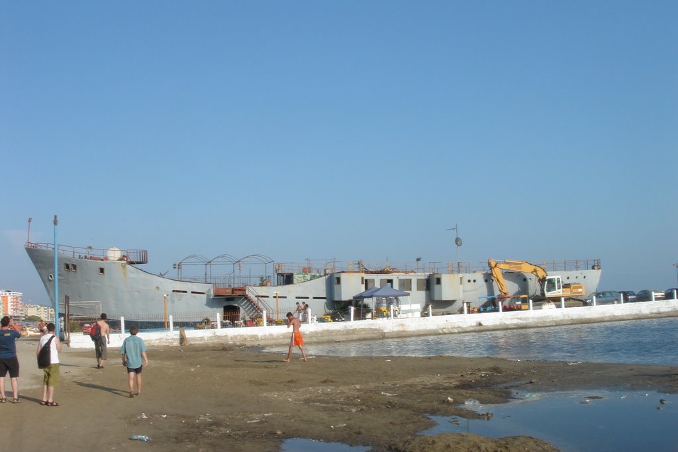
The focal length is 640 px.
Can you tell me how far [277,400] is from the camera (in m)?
13.0

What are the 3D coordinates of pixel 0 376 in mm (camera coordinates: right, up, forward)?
(-5857, -2611, 11148)

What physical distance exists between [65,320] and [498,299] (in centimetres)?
3030

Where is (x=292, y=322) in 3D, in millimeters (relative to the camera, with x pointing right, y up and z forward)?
(-1417, -2976, 19844)

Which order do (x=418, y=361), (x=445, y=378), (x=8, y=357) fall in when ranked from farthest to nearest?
(x=418, y=361)
(x=445, y=378)
(x=8, y=357)

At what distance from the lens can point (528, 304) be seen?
46000mm

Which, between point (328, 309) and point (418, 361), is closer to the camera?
point (418, 361)

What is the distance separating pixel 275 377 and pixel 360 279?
27797mm

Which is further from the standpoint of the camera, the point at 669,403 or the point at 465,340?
the point at 465,340

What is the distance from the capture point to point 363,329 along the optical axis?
3388 cm

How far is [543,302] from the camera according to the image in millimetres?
47750

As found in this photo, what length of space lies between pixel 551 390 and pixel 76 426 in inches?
394

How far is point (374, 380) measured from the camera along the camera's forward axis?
637 inches

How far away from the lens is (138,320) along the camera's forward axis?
38656 mm

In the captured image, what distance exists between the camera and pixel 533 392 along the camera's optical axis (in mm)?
14250

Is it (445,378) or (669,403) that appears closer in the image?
(669,403)

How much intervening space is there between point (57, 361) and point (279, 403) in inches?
164

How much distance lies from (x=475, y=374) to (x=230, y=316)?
1036 inches

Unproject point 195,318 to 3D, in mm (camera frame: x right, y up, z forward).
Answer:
(-8763, -5667, 39406)

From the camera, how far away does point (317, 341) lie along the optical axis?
31.8 metres

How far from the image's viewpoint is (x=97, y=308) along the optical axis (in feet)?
124

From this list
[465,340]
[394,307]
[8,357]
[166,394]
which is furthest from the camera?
[394,307]

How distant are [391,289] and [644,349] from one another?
16988 mm
